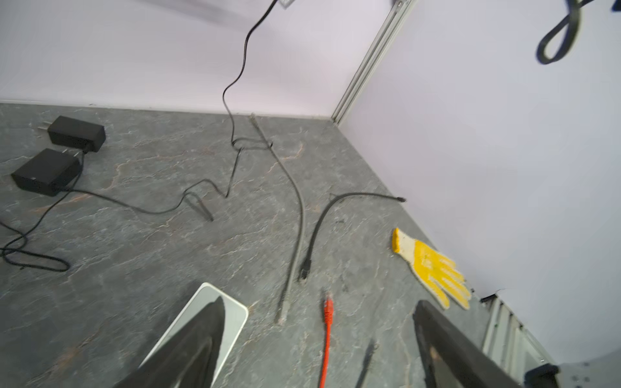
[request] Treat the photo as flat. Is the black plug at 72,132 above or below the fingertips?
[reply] above
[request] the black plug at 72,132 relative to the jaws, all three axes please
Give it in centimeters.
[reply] left 34.0 centimetres / up 1.8 centimetres / forward 25.5 centimetres
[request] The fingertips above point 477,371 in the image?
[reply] yes
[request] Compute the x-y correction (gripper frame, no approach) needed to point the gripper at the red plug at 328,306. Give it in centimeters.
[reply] right 2.6 centimetres / down 21.7 centimetres
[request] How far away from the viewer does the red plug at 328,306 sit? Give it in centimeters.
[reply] approx. 34.3 centimetres
